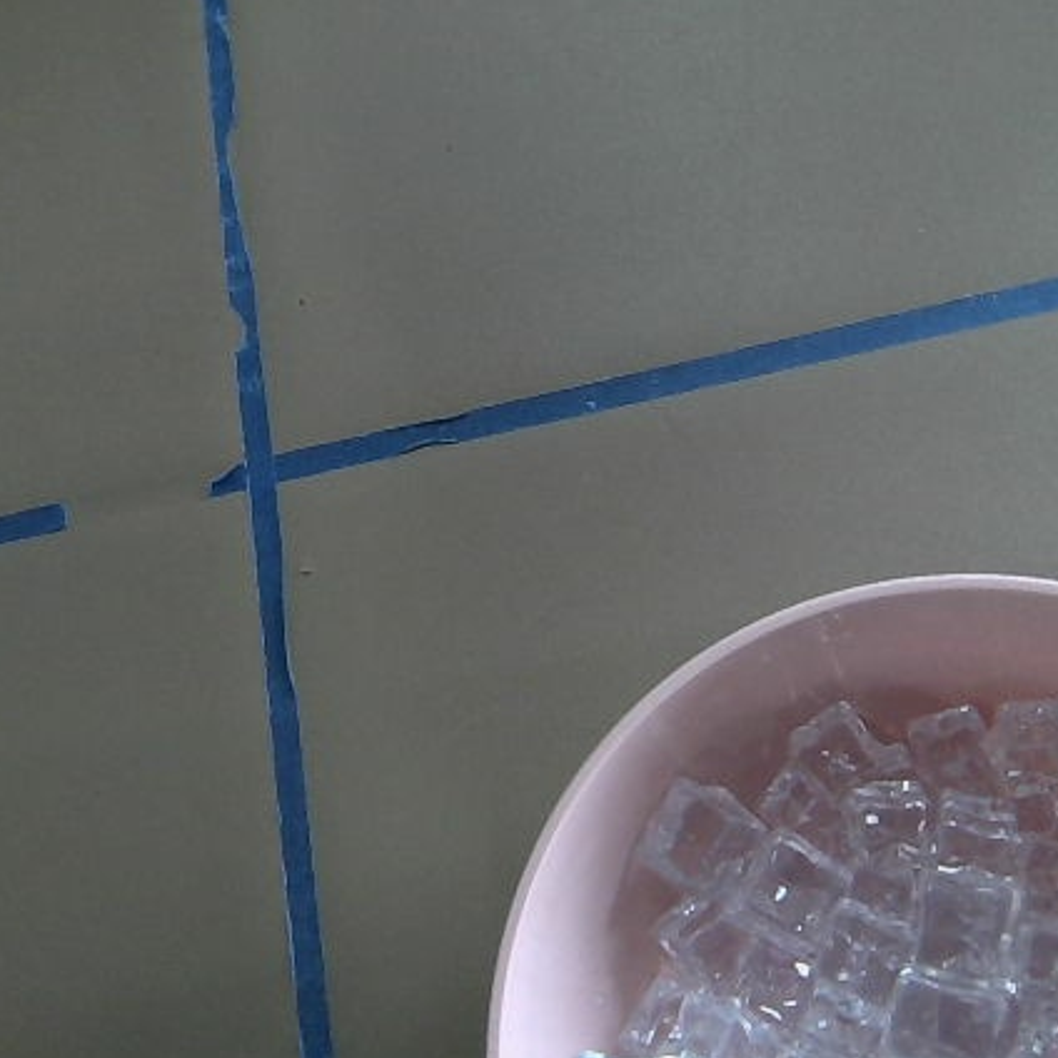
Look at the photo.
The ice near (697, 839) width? I'd estimate 2.5 cm.
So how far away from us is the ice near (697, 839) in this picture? Somewhere near 29.8 cm.
